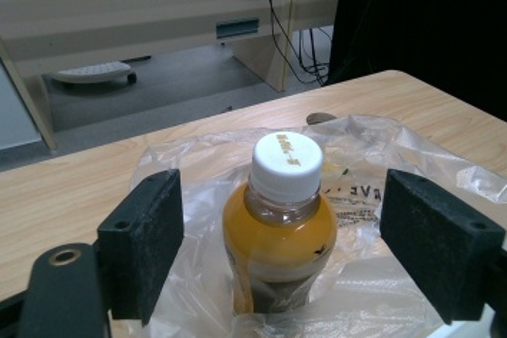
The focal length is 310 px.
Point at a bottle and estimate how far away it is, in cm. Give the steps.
Location: (279, 229)
Edge pixels: (224, 229), (334, 214)
Apparent size = √((334 - 224)² + (229 - 214)²) = 111 px
Real size ≈ 5.4 cm
Depth = focal length · real size / apparent size = 310 · 5.4 / 111 = 15.1 cm
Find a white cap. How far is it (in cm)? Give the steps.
Location: (288, 153)
Edge pixels: (253, 163), (320, 171)
Apparent size = √((320 - 253)² + (171 - 163)²) = 67 px
Real size ≈ 2.7 cm
Depth = focal length · real size / apparent size = 310 · 2.7 / 67 = 12.5 cm
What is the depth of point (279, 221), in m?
0.137
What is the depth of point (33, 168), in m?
0.363
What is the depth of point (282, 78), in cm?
168.9
